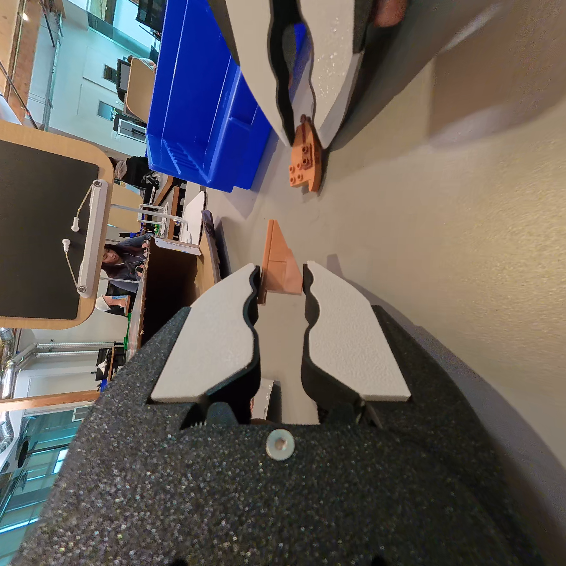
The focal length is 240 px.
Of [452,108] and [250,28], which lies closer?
[452,108]

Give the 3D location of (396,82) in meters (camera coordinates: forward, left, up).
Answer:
(0.134, -0.064, 0.113)

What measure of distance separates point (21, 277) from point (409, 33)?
1.941 feet

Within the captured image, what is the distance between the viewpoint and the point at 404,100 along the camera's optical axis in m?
0.129

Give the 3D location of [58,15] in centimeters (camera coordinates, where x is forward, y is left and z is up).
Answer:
(496.3, 469.7, 559.1)

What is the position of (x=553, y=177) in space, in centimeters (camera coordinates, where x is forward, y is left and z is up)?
(8.0, -9.1, 3.6)

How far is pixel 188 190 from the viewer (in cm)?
57.0

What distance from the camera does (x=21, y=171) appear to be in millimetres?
400

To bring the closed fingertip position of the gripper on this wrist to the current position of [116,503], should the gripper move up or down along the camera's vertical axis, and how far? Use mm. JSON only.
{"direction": "down", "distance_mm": 48}

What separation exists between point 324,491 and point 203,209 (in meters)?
0.442

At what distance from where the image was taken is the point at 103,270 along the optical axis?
6.653ft

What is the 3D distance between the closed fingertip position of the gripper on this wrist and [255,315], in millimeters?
46

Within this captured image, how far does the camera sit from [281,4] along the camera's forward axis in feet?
0.407

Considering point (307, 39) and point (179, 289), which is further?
point (179, 289)

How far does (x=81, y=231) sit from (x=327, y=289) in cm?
51.1

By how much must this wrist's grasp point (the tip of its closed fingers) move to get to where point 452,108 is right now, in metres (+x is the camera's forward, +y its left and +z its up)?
(-0.036, -0.078, 0.070)

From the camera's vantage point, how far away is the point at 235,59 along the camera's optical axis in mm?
143

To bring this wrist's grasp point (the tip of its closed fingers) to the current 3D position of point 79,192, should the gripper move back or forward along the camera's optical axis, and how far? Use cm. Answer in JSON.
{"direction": "forward", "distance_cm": 28.2}

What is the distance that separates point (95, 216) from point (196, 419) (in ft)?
1.641

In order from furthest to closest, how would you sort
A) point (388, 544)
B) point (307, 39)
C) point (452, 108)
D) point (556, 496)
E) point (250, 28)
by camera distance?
1. point (307, 39)
2. point (250, 28)
3. point (452, 108)
4. point (556, 496)
5. point (388, 544)

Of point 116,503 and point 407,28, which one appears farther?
point 407,28

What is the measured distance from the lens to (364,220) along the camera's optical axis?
0.141 m

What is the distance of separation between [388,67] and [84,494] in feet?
0.712

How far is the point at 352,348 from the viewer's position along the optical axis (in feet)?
0.250

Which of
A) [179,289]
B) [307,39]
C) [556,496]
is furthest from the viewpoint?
[179,289]

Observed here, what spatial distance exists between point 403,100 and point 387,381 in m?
0.146

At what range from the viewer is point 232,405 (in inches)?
2.83
